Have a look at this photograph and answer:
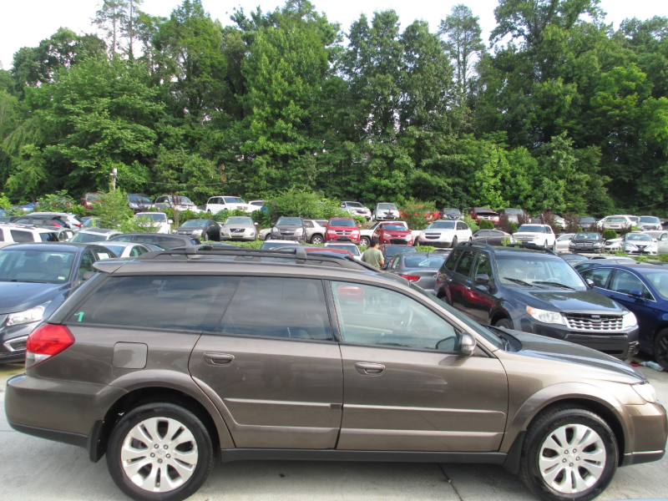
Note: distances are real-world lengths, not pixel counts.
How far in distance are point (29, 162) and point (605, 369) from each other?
50.5 meters

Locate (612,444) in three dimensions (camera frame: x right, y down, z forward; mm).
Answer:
(2021, 1409, 3371)

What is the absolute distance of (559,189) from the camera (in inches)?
1593

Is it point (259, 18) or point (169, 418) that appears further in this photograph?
point (259, 18)

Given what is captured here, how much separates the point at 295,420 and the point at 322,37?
49.5 metres

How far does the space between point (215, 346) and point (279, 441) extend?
812mm

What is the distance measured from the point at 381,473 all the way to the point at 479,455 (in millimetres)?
830

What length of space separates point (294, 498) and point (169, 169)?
4279cm

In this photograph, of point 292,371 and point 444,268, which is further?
point 444,268

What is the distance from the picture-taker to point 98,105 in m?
40.7

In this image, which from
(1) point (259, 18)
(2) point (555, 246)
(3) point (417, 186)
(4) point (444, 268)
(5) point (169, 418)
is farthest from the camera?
(1) point (259, 18)

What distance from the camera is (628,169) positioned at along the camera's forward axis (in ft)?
151

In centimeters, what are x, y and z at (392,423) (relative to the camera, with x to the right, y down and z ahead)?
(42, 123, 329)

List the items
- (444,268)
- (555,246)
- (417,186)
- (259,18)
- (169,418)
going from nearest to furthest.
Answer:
(169,418) < (444,268) < (555,246) < (417,186) < (259,18)

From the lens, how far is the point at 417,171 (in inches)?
1561

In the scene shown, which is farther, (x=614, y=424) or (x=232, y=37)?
(x=232, y=37)

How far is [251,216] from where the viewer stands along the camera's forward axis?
33406mm

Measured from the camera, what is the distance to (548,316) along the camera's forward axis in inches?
256

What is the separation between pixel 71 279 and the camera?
23.4 feet

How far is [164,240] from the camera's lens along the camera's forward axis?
53.7 feet

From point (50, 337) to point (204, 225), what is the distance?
74.1 feet

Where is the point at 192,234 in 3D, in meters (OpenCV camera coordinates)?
(-7.24, -0.83, 23.77)

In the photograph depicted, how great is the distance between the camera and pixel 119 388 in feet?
10.6
